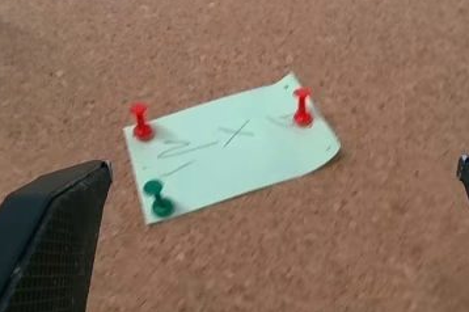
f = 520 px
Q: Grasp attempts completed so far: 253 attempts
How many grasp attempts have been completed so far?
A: So far, 253 attempts have been completed.
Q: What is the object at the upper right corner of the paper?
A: It is a red push pin.
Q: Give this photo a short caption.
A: Pinned note on a cork surface
Q: Quick question, how long is the pale green square paper note at pixel (231, 144)?
A: It's about 7.7cm long.
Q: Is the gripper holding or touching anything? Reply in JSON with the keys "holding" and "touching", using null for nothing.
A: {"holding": null, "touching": null}
